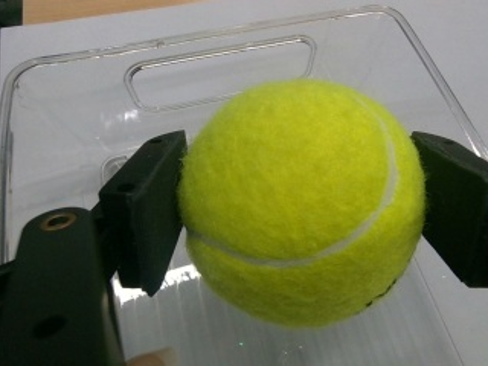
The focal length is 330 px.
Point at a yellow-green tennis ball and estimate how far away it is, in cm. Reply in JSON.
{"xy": [301, 185], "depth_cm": 7.6}
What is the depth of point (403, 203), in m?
0.08
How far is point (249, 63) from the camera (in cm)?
22.6
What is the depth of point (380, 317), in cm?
16.0
